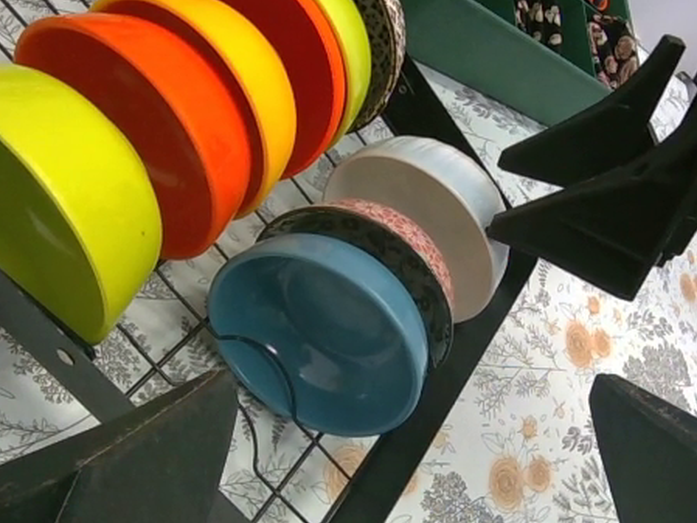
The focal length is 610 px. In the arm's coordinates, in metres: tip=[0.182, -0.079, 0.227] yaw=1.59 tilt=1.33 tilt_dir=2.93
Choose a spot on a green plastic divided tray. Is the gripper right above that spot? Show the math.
Green plastic divided tray: at (466, 34)
Where the gripper would land: (121, 458)
Gap right in the picture ~ 0.178 m
Gap up in the picture ~ 0.335 m
Picture right, in the arm's axes = (cos(yaw), sin(yaw)) = (cos(1.59), sin(1.59)) = (-0.019, 1.000)
Picture up, in the arm's axes = (-sin(yaw), cos(yaw)) = (-1.000, -0.019)
Move = gap right * picture right + gap up * picture up = 0.178 * (-0.019, 1.000) + 0.335 * (-1.000, -0.019) = (-0.338, 0.172) m
Goal = tip + move = (0.182, -0.079) + (-0.338, 0.172) = (-0.156, 0.093) m
Length of the move = sqrt((-0.338)**2 + 0.172**2) = 0.379 m
Lined up (within 0.02 m)? 0.379 >= 0.02, so no
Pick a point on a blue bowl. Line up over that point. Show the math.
Blue bowl: at (308, 297)
Where the gripper would land: (121, 458)
Gap right in the picture ~ 0.063 m
Gap up in the picture ~ 0.085 m
Picture right, in the arm's axes = (cos(yaw), sin(yaw)) = (cos(1.59), sin(1.59)) = (-0.019, 1.000)
Picture up, in the arm's axes = (-sin(yaw), cos(yaw)) = (-1.000, -0.019)
Move = gap right * picture right + gap up * picture up = 0.063 * (-0.019, 1.000) + 0.085 * (-1.000, -0.019) = (-0.086, 0.061) m
Goal = tip + move = (0.182, -0.079) + (-0.086, 0.061) = (0.096, -0.018) m
Length of the move = sqrt((-0.086)**2 + 0.061**2) = 0.105 m
Lined up already (within 0.02 m)? 0.105 >= 0.02, so no
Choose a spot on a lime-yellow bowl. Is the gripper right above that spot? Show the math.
Lime-yellow bowl: at (45, 185)
Where the gripper would land: (121, 458)
Gap right in the picture ~ -0.074 m
Gap up in the picture ~ 0.067 m
Picture right, in the arm's axes = (cos(yaw), sin(yaw)) = (cos(1.59), sin(1.59)) = (-0.019, 1.000)
Picture up, in the arm's axes = (-sin(yaw), cos(yaw)) = (-1.000, -0.019)
Move = gap right * picture right + gap up * picture up = -0.074 * (-0.019, 1.000) + 0.067 * (-1.000, -0.019) = (-0.066, -0.075) m
Goal = tip + move = (0.182, -0.079) + (-0.066, -0.075) = (0.116, -0.154) m
Length of the move = sqrt((-0.066)**2 + (-0.075)**2) = 0.100 m
Lined up (within 0.02 m)? 0.100 >= 0.02, so no
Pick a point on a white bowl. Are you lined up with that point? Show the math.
White bowl: at (421, 177)
Where the gripper would land: (121, 458)
Gap right in the picture ~ 0.087 m
Gap up in the picture ~ 0.141 m
Picture right, in the arm's axes = (cos(yaw), sin(yaw)) = (cos(1.59), sin(1.59)) = (-0.019, 1.000)
Picture up, in the arm's axes = (-sin(yaw), cos(yaw)) = (-1.000, -0.019)
Move = gap right * picture right + gap up * picture up = 0.087 * (-0.019, 1.000) + 0.141 * (-1.000, -0.019) = (-0.143, 0.084) m
Goal = tip + move = (0.182, -0.079) + (-0.143, 0.084) = (0.039, 0.005) m
Length of the move = sqrt((-0.143)**2 + 0.084**2) = 0.166 m
Lined up (within 0.02 m)? 0.166 >= 0.02, so no
